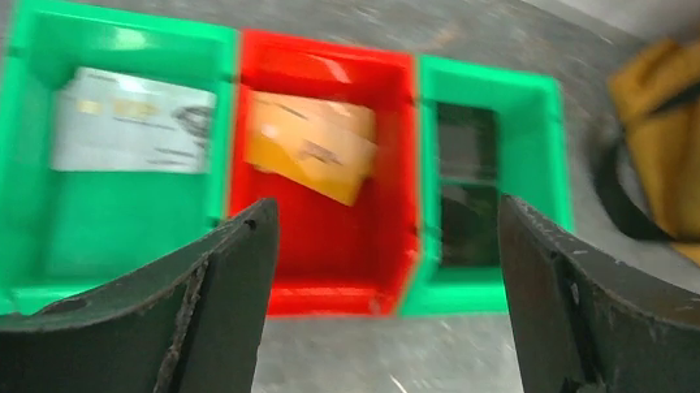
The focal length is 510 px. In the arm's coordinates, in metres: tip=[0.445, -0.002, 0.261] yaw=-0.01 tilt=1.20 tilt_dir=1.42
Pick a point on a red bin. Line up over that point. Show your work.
Red bin: pixel (341, 247)
Where the gripper would land: (273, 269)
Error right in the picture ≈ 0.049 m
Error up in the picture ≈ 0.017 m
Picture right, in the arm's axes = (cos(yaw), sin(yaw)) = (cos(-0.01), sin(-0.01)) = (1.000, -0.010)
Picture up, in the arm's axes = (-sin(yaw), cos(yaw)) = (0.010, 1.000)
Move = error right · picture right + error up · picture up = 0.049 · (1.000, -0.010) + 0.017 · (0.010, 1.000) = (0.049, 0.017) m
Target = tip + move = (0.445, -0.002) + (0.049, 0.017) = (0.494, 0.015) m
Length of the move = √(0.049² + 0.017²) = 0.052 m
Lined up to begin with (within 0.02 m)? 0.052 ≥ 0.02, so no
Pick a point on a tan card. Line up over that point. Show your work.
Tan card: pixel (311, 146)
Where the gripper would land: (273, 269)
Error right in the picture ≈ 0.019 m
Error up in the picture ≈ 0.090 m
Picture right, in the arm's axes = (cos(yaw), sin(yaw)) = (cos(-0.01), sin(-0.01)) = (1.000, -0.010)
Picture up, in the arm's axes = (-sin(yaw), cos(yaw)) = (0.010, 1.000)
Move = error right · picture right + error up · picture up = 0.019 · (1.000, -0.010) + 0.090 · (0.010, 1.000) = (0.020, 0.090) m
Target = tip + move = (0.445, -0.002) + (0.020, 0.090) = (0.465, 0.088) m
Length of the move = √(0.020² + 0.090²) = 0.092 m
Lined up to begin with (within 0.02 m)? 0.092 ≥ 0.02, so no
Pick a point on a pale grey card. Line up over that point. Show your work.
Pale grey card: pixel (133, 120)
Where the gripper would land: (273, 269)
Error right in the picture ≈ -0.103 m
Error up in the picture ≈ 0.095 m
Picture right, in the arm's axes = (cos(yaw), sin(yaw)) = (cos(-0.01), sin(-0.01)) = (1.000, -0.010)
Picture up, in the arm's axes = (-sin(yaw), cos(yaw)) = (0.010, 1.000)
Move = error right · picture right + error up · picture up = -0.103 · (1.000, -0.010) + 0.095 · (0.010, 1.000) = (-0.102, 0.096) m
Target = tip + move = (0.445, -0.002) + (-0.102, 0.096) = (0.343, 0.094) m
Length of the move = √((-0.102)² + 0.096²) = 0.140 m
Lined up to begin with (within 0.02 m)? 0.140 ≥ 0.02, so no
